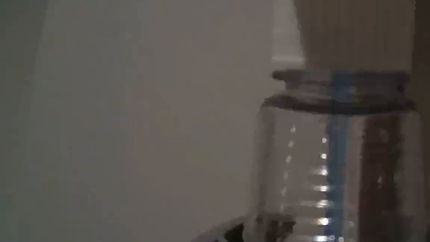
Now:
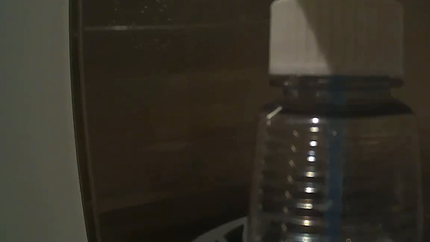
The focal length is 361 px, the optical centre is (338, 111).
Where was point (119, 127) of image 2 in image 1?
[426, 96]
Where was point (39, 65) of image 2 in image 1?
hidden
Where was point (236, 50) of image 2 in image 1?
out of view
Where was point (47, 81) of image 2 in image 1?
hidden
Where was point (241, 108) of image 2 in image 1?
out of view
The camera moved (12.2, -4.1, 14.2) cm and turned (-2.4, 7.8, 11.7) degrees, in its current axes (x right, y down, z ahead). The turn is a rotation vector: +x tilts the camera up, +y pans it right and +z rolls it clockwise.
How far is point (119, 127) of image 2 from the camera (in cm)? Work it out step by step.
Same point in image 1: (426, 96)
Lens distortion: too large to triangulate
Depth ≈ 15.1 cm
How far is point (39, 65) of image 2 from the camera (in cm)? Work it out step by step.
Same point in image 1: hidden, so can't triangulate
Depth ≈ 18.6 cm
